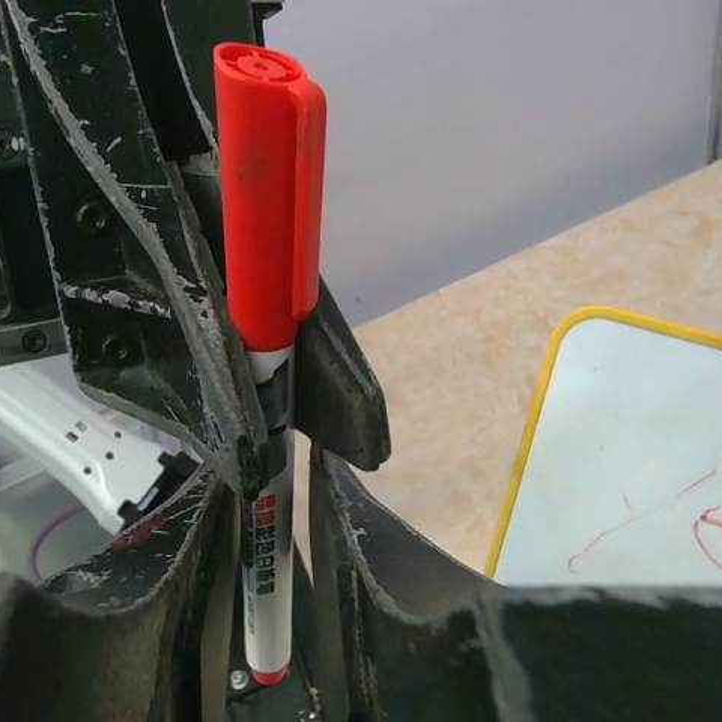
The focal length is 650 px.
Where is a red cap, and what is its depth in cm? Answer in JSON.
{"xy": [273, 106], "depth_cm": 7.9}
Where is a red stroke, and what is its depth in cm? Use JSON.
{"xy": [703, 519], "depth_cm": 29.5}
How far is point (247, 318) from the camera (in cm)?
9.9
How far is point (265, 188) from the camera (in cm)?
8.6
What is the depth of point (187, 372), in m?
0.119
